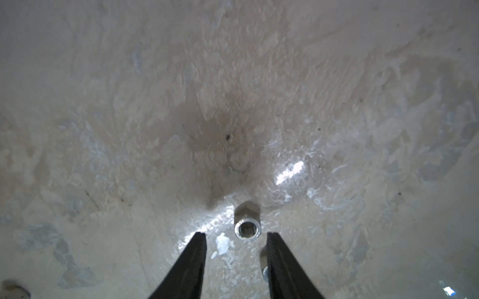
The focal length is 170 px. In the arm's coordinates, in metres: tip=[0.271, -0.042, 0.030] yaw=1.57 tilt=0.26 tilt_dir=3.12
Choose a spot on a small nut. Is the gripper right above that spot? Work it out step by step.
Small nut: at (248, 228)
Going straight down, the gripper lands at: (237, 226)
Offset right in the picture ≈ 0.007 m
Offset up in the picture ≈ -0.002 m
Picture right, in the arm's axes = (cos(yaw), sin(yaw)) = (cos(1.57), sin(1.57)) = (0.001, 1.000)
Picture up, in the arm's axes = (-sin(yaw), cos(yaw)) = (-1.000, 0.001)
Move = offset right × picture right + offset up × picture up = 0.007 × (0.001, 1.000) + (-0.002) × (-1.000, 0.001) = (0.002, 0.007) m
New position = tip + move = (0.271, -0.042) + (0.002, 0.007) = (0.273, -0.035) m
Distance to move = √(0.002² + 0.007²) = 0.007 m
Lined up (within 0.02 m)? 0.007 < 0.02, so yes
